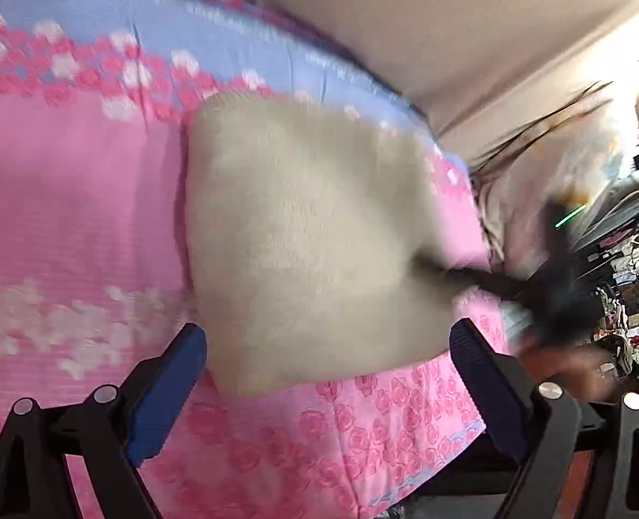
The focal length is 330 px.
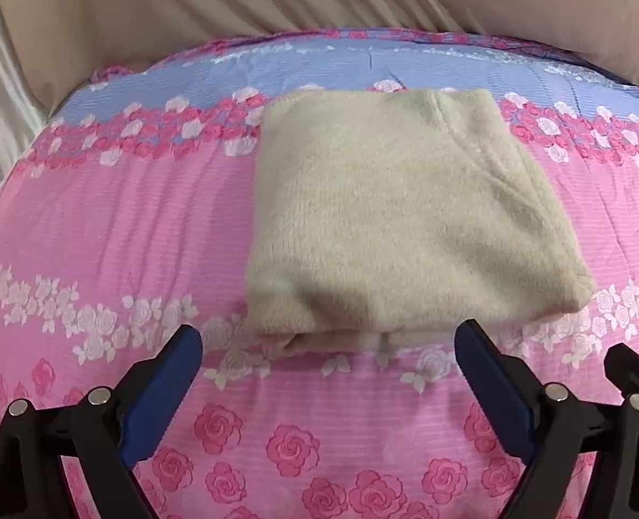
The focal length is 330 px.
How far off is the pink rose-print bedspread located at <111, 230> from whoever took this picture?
That's 30.2 cm.

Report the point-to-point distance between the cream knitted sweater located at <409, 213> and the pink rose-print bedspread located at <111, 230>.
29.3 cm or so.

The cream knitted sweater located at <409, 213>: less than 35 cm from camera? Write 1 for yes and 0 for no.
1

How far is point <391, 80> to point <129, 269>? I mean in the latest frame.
Best guess: 39.6 cm.

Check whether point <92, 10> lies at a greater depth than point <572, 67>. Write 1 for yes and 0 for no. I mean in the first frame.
0

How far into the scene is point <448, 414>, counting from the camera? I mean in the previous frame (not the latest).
44.7 cm or so.

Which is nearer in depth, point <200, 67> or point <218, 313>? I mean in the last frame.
The nearer one is point <218, 313>.

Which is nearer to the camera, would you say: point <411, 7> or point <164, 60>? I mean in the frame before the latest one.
Point <164, 60> is closest.

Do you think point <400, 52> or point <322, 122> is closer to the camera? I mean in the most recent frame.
Point <322, 122> is in front.

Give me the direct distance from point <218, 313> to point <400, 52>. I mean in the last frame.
My estimate is 45.9 cm.

